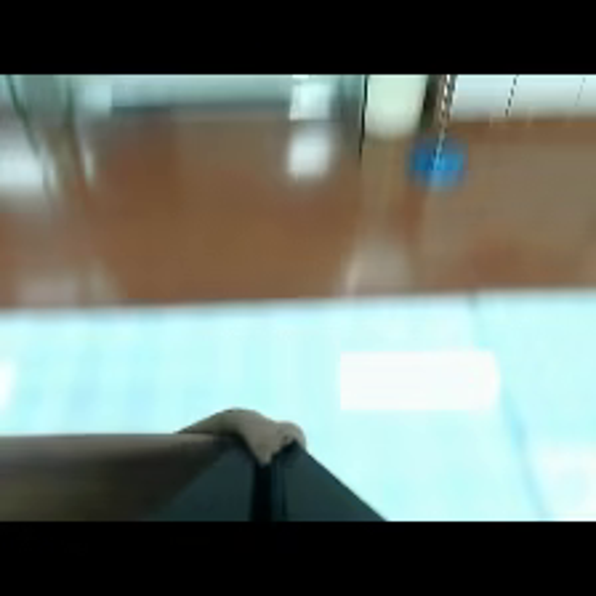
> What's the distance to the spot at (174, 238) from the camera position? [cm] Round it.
I'd estimate 103 cm.
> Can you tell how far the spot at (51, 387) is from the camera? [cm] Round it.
It's roughly 83 cm from the lens.
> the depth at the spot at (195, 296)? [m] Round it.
Roughly 0.94 m from the viewpoint.
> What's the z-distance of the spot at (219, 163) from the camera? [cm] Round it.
Close to 117 cm.
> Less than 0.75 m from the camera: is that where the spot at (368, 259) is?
No.
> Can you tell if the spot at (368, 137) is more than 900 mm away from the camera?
Yes.
